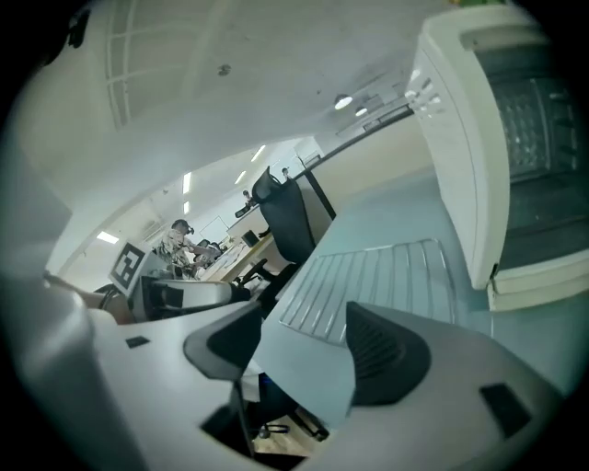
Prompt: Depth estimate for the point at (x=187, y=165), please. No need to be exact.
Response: 67 inches

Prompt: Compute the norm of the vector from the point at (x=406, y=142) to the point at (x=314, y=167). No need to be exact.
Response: 19 inches

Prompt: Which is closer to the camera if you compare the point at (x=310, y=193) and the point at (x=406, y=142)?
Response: the point at (x=406, y=142)

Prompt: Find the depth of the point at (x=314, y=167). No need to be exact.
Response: 30 inches

